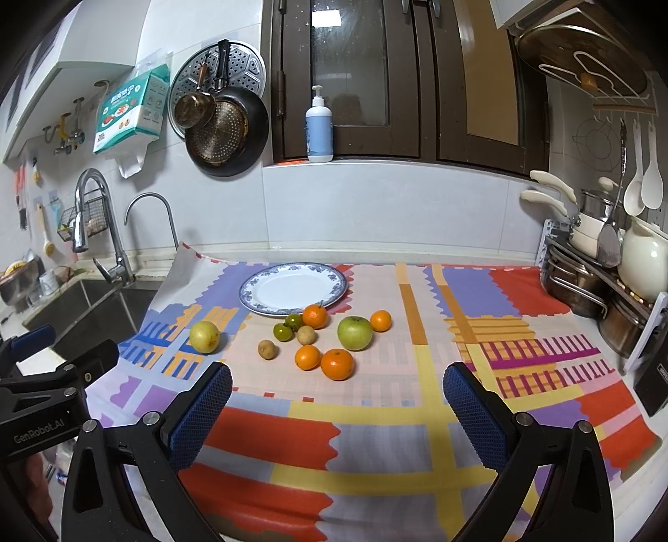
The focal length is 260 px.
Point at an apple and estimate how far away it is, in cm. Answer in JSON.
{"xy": [355, 332], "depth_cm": 34.2}
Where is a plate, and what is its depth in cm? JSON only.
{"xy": [279, 290], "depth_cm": 51.7}
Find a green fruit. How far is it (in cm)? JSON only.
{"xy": [284, 334], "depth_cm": 37.3}
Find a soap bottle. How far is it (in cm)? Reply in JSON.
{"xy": [318, 117], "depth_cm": 46.8}
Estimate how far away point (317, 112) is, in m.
0.463
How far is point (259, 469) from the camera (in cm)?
19.9
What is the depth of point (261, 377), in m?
0.314
